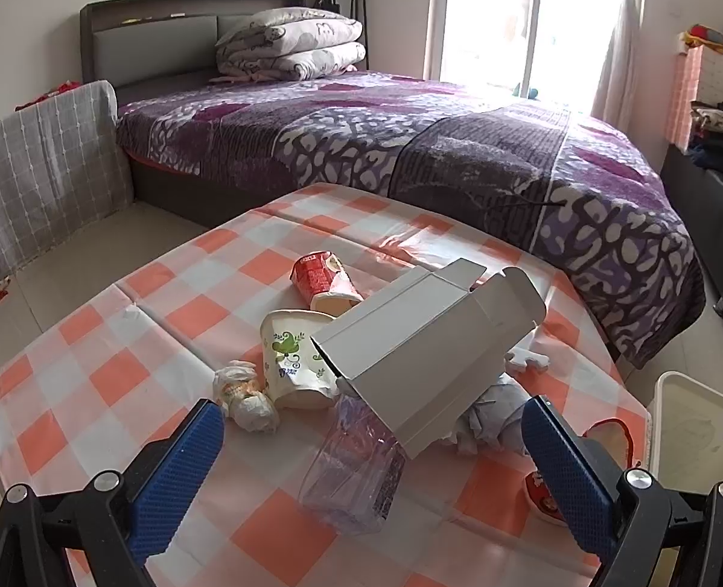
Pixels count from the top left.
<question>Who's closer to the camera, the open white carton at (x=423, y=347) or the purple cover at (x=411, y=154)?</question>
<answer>the open white carton</answer>
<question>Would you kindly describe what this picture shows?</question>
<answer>The picture shows a bedroom with a table in front of a bed, where paper cups, a carton, clear plastic and crumpled scraps lie between two dark gripper fingers with blue pads.</answer>
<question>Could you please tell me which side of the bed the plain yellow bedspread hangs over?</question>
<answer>The bedspread is actually not plain yellow, as it is patterned in purple, black and white.</answer>
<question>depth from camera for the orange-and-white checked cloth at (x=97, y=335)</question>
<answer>0.338 m.</answer>
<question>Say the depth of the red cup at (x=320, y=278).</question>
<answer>Roughly 0.363 m from the viewpoint.</answer>
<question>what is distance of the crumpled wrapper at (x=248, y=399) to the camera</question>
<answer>Roughly 0.261 m from the viewpoint.</answer>
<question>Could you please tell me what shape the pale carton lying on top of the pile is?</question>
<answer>It is a rectangular box shape with flaps at one end.</answer>
